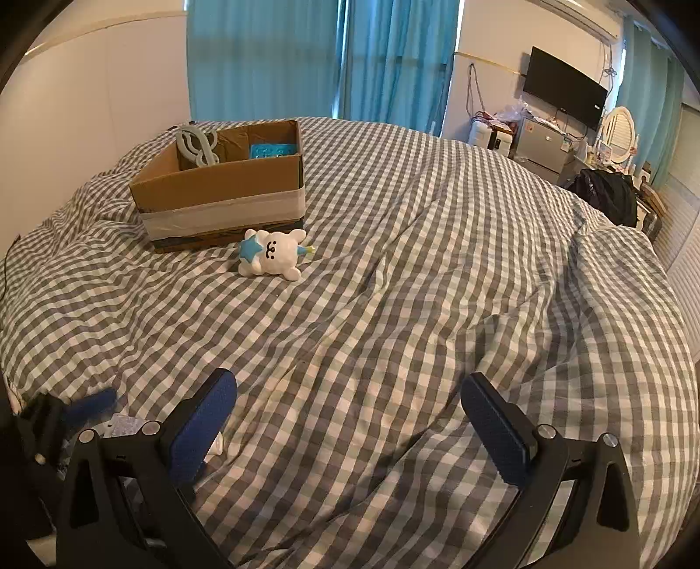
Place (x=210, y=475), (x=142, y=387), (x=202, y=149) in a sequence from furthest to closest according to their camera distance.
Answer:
(x=202, y=149) → (x=142, y=387) → (x=210, y=475)

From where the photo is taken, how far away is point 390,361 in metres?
0.20

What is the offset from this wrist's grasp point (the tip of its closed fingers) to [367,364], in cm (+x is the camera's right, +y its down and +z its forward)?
(1.2, 1.7, 6.9)

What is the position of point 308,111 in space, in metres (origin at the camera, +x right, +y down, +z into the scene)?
(-0.276, -1.229, 1.512)

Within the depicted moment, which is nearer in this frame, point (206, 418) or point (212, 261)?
point (206, 418)

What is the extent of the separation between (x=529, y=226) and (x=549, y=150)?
1.60 meters

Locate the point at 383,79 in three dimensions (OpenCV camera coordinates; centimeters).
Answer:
(27.1, -169.3, 162.7)

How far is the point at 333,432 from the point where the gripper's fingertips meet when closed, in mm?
67

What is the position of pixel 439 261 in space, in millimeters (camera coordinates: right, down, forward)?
(95, -34, 275)

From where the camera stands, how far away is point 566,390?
0.399ft

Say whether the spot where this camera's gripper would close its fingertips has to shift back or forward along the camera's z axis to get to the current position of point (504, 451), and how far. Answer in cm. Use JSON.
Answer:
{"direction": "back", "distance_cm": 6.4}

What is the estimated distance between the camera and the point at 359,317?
232 millimetres

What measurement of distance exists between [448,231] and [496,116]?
187.0cm

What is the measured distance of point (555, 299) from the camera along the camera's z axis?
240 mm

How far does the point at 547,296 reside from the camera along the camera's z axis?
0.763 feet

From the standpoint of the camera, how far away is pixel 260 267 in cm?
24.9

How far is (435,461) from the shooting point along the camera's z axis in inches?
5.09

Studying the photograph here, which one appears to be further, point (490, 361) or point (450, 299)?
point (450, 299)

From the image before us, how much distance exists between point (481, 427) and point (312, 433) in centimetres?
12.1

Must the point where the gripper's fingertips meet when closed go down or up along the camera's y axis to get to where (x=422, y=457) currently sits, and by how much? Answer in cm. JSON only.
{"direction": "down", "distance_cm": 6.3}

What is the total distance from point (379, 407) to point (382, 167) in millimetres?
401

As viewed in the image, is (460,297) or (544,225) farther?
(544,225)

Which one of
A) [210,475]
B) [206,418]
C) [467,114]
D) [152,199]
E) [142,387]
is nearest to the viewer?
[206,418]

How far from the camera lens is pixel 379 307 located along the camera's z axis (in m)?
0.24

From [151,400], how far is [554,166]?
2110 mm

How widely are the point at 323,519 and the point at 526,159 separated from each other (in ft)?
6.47

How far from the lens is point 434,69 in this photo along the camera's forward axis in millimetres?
1459
